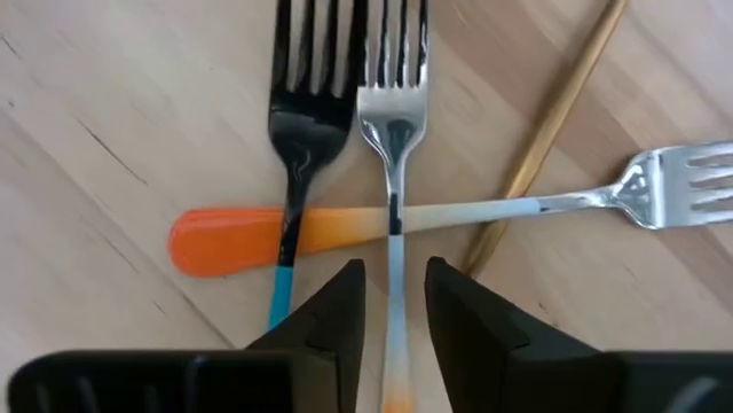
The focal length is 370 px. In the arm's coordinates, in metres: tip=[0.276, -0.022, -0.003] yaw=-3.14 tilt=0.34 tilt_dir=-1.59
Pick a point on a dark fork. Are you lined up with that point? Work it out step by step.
Dark fork: at (306, 115)
Where the gripper would land: (397, 267)
Gap right in the picture ~ -0.028 m
Gap up in the picture ~ 0.046 m
Picture right, in the arm's axes = (cos(yaw), sin(yaw)) = (cos(-3.14), sin(-3.14)) = (-1.000, -0.002)
Picture up, in the arm's axes = (-sin(yaw), cos(yaw)) = (0.002, -1.000)
Move = gap right * picture right + gap up * picture up = -0.028 * (-1.000, -0.002) + 0.046 * (0.002, -1.000) = (0.028, -0.046) m
Target = tip + move = (0.276, -0.022) + (0.028, -0.046) = (0.304, -0.068) m
Distance to move = sqrt(0.028**2 + (-0.046)**2) = 0.054 m
Lined up (within 0.02 m)? 0.054 >= 0.02, so no
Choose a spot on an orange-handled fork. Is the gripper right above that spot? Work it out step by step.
Orange-handled fork: at (459, 218)
Where the gripper would land: (397, 267)
Gap right in the picture ~ 0.019 m
Gap up in the picture ~ 0.015 m
Picture right, in the arm's axes = (cos(yaw), sin(yaw)) = (cos(-3.14), sin(-3.14)) = (-1.000, -0.002)
Picture up, in the arm's axes = (-sin(yaw), cos(yaw)) = (0.002, -1.000)
Move = gap right * picture right + gap up * picture up = 0.019 * (-1.000, -0.002) + 0.015 * (0.002, -1.000) = (-0.019, -0.015) m
Target = tip + move = (0.276, -0.022) + (-0.019, -0.015) = (0.257, -0.037) m
Distance to move = sqrt((-0.019)**2 + (-0.015)**2) = 0.024 m
Lined up (within 0.02 m)? 0.024 >= 0.02, so no
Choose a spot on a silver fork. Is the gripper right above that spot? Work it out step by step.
Silver fork: at (393, 126)
Where the gripper would land: (397, 267)
Gap right in the picture ~ -0.002 m
Gap up in the picture ~ 0.043 m
Picture right, in the arm's axes = (cos(yaw), sin(yaw)) = (cos(-3.14), sin(-3.14)) = (-1.000, -0.002)
Picture up, in the arm's axes = (-sin(yaw), cos(yaw)) = (0.002, -1.000)
Move = gap right * picture right + gap up * picture up = -0.002 * (-1.000, -0.002) + 0.043 * (0.002, -1.000) = (0.002, -0.043) m
Target = tip + move = (0.276, -0.022) + (0.002, -0.043) = (0.278, -0.065) m
Distance to move = sqrt(0.002**2 + (-0.043)**2) = 0.043 m
Lined up (within 0.02 m)? 0.043 >= 0.02, so no
